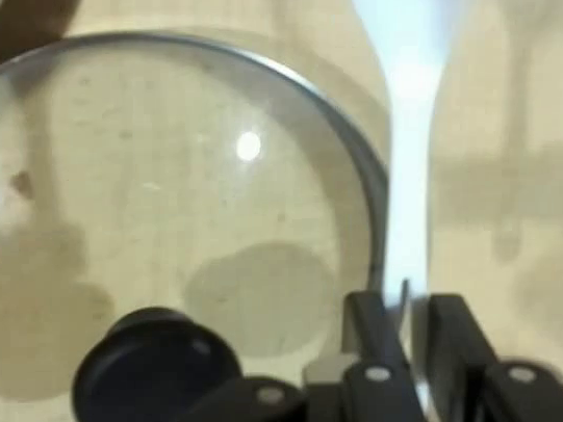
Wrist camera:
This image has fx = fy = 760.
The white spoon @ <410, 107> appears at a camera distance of 0.162m.
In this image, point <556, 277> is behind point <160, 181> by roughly 0.065m.
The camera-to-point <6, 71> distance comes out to 0.269m.
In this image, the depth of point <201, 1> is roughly 0.277m.
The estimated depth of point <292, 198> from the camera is 0.314m.
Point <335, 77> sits 0.299m from the camera.
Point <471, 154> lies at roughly 0.326m from the camera.
